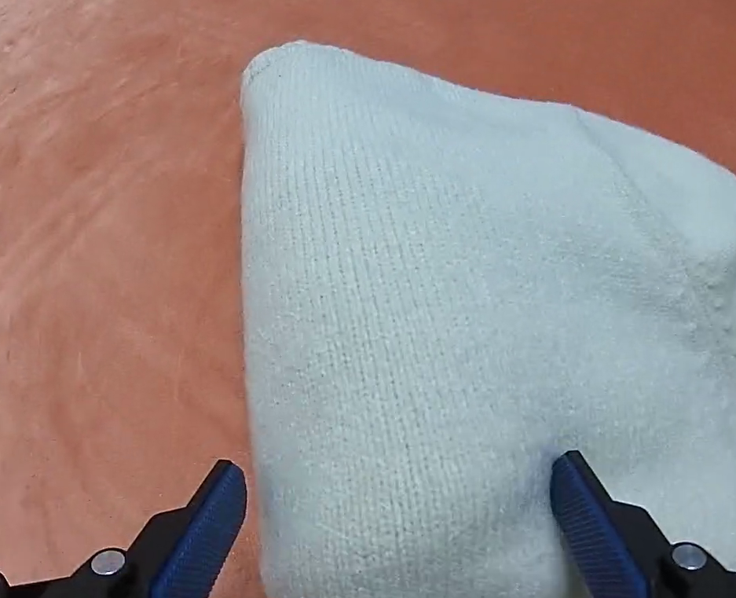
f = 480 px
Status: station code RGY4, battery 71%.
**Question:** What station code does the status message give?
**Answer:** The station code is RGY4.

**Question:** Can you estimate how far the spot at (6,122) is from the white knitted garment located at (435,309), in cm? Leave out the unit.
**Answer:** 35.8

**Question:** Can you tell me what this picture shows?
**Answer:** A pale knitted piece of clothing or fabric lies on a reddish-orange surface, with two black and blue gripper fingers reaching in from the bottom.

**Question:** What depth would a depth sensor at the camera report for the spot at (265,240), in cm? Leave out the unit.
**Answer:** 14.9

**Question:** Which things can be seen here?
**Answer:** There is a pale knitted item, a reddish-orange surface and two black and blue gripper fingers.

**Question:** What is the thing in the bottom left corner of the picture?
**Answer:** It is a black gripper finger with a blue ribbed pad and a round silver fastener.

